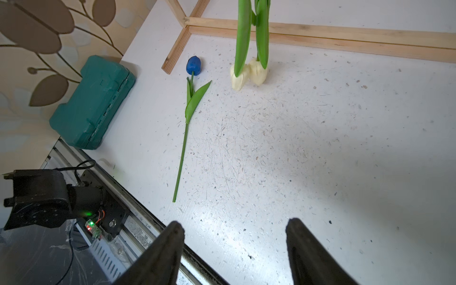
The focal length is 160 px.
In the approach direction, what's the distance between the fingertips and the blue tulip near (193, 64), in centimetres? ~36.1 cm
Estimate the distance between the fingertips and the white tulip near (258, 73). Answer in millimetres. ~270 mm
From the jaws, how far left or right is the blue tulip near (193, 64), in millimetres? left by 96 mm
